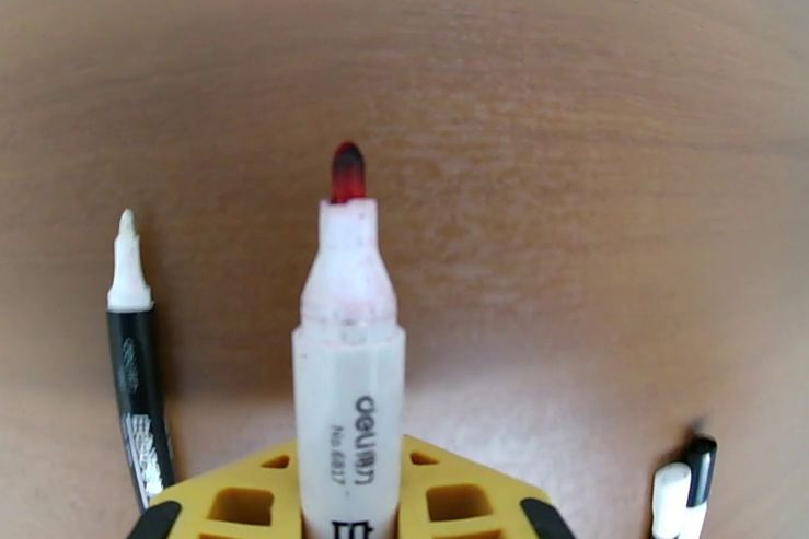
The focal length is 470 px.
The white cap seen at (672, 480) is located 13.6 cm from the end effector's fingertips.
